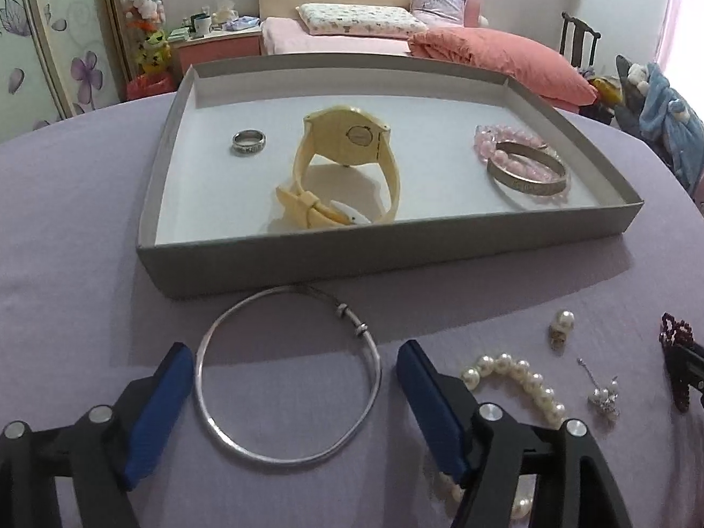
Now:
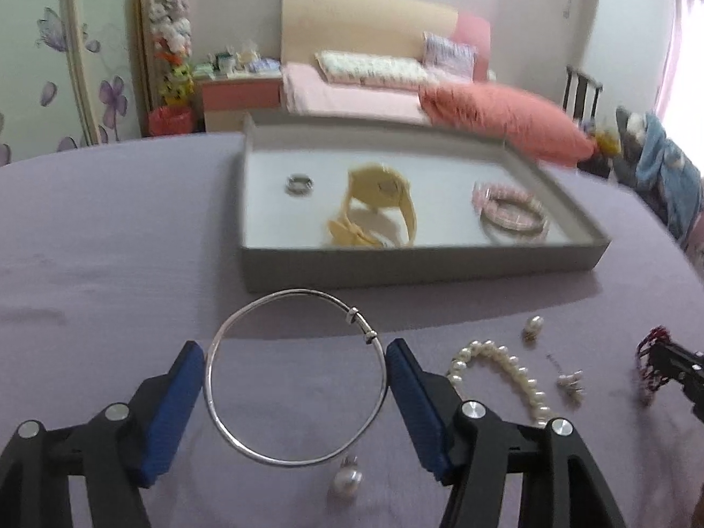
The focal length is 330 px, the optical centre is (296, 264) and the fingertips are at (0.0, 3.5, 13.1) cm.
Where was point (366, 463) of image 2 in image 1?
out of view
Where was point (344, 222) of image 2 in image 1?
[296, 190]
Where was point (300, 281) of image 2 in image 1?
[233, 281]
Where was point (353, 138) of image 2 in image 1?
[319, 79]
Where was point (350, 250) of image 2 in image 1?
[301, 234]
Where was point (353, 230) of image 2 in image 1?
[307, 201]
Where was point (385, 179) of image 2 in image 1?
[355, 125]
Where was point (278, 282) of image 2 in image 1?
[204, 285]
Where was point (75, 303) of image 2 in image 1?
out of view
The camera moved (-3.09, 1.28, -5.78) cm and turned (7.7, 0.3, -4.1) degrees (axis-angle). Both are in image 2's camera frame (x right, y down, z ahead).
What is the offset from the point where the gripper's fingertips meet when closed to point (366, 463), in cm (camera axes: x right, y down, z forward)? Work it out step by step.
Match in image 1: out of view, so can't triangulate
Depth: about 12.6 cm
Right of the camera: about 3.2 cm
Down from the camera: about 8.9 cm
From the fingertips = (right, down, depth) - fingertips = (3.2, 8.9, 12.6) - (0.0, 3.5, 13.1) = (3.2, 5.4, -0.5) cm
Between the fingers? no
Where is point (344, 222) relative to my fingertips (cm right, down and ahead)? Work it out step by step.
Match in image 1: (296, 190)
Lens distortion: small
Without the rotation = (296, 190) rotated by (-7.7, -0.3, 4.1) degrees = (298, 236)
Disparity in x = 298 - 344 = -46 px
Pixels from centre = 298 - 296 = 2 px
Depth = (focal length * move right - pixels from centre * move ahead) / disparity = (330 * (-3.09) - 2 * (-5.78)) / (-46) = (-1019.7 - (-11.56)) / (-46) = -1008.14 / (-46) = 21.9 cm
Right of the camera = (x - centre x) * depth / focal length = (344 - 296) * 21.9 / 330 = 3.2 cm
Down from the camera = (y - centre y) * depth / focal length = (222 - 264) * 21.9 / 330 = -2.8 cm
From the fingertips = (right, down, depth) - fingertips = (3.2, -2.8, 21.9) - (0.0, 3.5, 13.1) = (3.2, -6.3, 8.8) cm
Between the fingers? no
